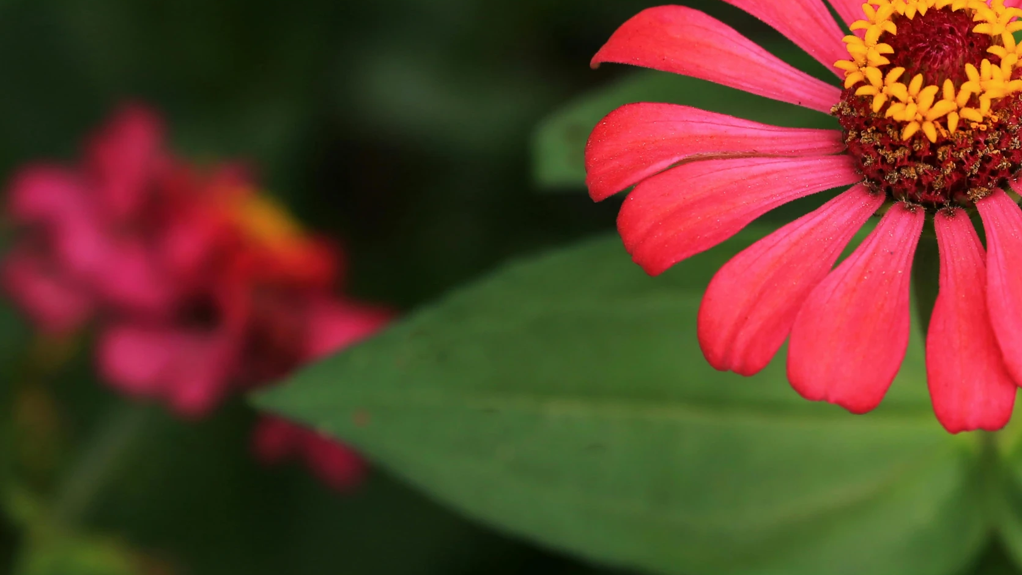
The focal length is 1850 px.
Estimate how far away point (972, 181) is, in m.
0.16
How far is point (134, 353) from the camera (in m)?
0.21
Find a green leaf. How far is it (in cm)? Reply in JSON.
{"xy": [644, 433], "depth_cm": 18.5}
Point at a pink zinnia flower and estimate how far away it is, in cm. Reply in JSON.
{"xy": [936, 133], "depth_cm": 16.2}
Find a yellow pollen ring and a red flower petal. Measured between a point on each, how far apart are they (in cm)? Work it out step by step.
Yellow pollen ring: pixel (931, 96), depth ≈ 16.3 cm
Red flower petal: pixel (682, 141), depth ≈ 15.8 cm
Offset across the image ≈ 2.2 cm
Depth offset = 16.3 − 15.8 = 0.5 cm
Straight-line distance = √(offset across the image² + depth offset²) = √(2.2² + 0.5²) = 2.3 cm
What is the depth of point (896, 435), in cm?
19.2
